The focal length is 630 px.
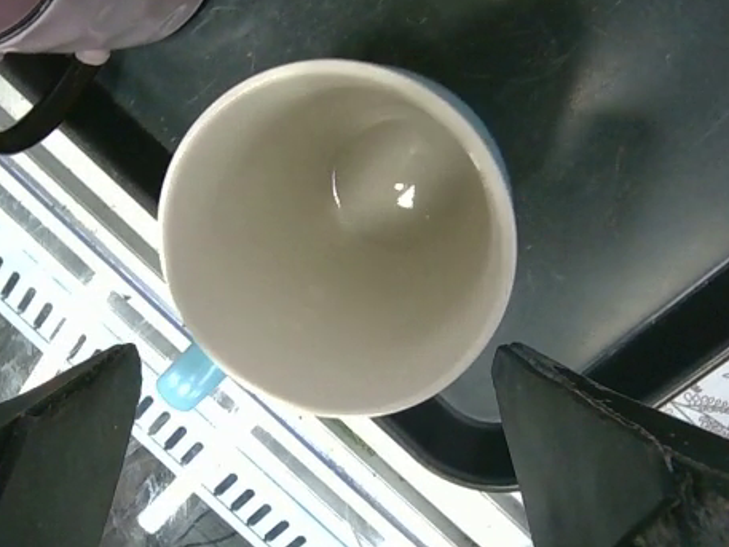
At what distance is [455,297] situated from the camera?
0.166m

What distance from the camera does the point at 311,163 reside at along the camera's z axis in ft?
0.671

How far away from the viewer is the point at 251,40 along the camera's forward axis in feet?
0.758

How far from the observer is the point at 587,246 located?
22.7 centimetres

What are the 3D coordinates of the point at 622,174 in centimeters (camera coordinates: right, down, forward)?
(8.7, -3.3, 21.7)

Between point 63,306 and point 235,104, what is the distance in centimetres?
19.9

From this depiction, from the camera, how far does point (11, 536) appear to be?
84 millimetres

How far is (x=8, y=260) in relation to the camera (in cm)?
28.4

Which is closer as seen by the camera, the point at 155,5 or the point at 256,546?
the point at 155,5

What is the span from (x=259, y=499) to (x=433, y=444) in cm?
10.1

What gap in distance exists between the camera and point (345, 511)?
286mm

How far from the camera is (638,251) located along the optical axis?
22.4cm

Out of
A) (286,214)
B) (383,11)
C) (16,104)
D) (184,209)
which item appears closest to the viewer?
(184,209)

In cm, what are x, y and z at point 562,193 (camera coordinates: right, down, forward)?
(6.9, -2.8, 22.4)

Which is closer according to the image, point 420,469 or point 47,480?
point 47,480

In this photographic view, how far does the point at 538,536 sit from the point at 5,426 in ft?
0.322

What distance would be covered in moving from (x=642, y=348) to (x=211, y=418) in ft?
0.605

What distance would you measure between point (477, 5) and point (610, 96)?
53 millimetres

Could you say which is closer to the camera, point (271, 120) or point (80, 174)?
point (271, 120)

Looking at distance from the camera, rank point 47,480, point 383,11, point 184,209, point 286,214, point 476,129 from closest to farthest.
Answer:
point 47,480 < point 476,129 < point 184,209 < point 286,214 < point 383,11

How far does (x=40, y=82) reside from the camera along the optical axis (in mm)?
226

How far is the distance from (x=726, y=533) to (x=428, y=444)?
0.594 ft

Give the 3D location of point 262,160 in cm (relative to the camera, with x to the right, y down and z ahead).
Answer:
(-2.9, -3.1, 17.3)
